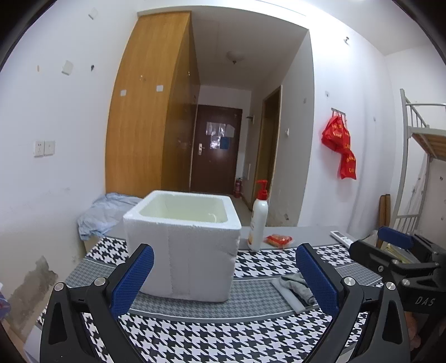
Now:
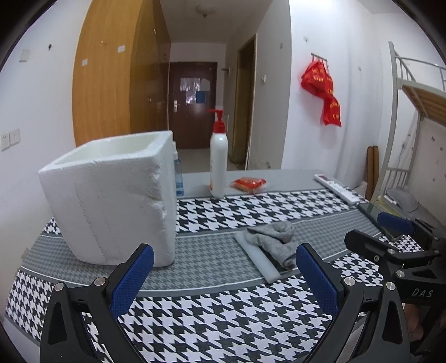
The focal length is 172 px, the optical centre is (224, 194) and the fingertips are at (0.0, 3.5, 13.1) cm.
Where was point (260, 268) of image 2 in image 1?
[291, 304]
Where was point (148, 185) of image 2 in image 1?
[232, 246]
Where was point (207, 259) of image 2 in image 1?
[253, 297]
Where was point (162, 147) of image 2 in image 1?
[238, 219]
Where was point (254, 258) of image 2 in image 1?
[286, 297]
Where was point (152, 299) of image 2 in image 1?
[213, 324]
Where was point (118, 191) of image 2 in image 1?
[208, 248]
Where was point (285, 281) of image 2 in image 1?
[308, 313]
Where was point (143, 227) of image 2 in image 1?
[218, 274]
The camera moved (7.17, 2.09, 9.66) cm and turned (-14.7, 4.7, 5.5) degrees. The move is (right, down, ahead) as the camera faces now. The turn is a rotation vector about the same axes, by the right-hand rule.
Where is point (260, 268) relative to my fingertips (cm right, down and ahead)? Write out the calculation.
Match in image 1: (291, 304)
Lens distortion: too large to triangulate
Depth by eye ≈ 22.3 cm
Right of the camera ≈ 5.2 cm
Down from the camera ≈ 10.4 cm
From the fingertips = (right, down, depth) − fingertips = (5.2, 10.4, 22.3) − (0.0, 3.5, 13.1) = (5.2, 6.9, 9.2) cm
Between the fingers? no
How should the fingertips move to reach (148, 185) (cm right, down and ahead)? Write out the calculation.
Match in image 1: (232, 246)
Lens distortion: too large to triangulate
Depth by eye ≈ 16.0 cm
Right of the camera ≈ -7.6 cm
Down from the camera ≈ -0.9 cm
From the fingertips = (right, down, depth) − fingertips = (-7.6, -0.9, 16.0) − (0.0, 3.5, 13.1) = (-7.6, -4.4, 2.9) cm
Between the fingers? no
